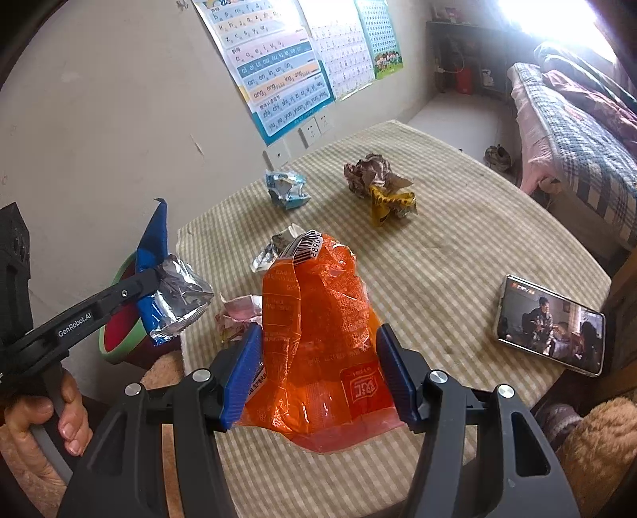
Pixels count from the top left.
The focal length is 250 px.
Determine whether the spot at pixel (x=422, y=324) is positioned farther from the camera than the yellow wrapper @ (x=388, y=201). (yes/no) No.
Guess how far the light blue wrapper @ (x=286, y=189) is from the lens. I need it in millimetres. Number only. 357
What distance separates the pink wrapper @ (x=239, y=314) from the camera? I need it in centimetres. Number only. 24.6
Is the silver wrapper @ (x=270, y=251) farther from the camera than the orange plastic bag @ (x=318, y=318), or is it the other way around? silver wrapper
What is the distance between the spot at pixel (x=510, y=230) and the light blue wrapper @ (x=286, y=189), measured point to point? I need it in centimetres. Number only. 32.1
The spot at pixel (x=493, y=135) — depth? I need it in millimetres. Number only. 1025
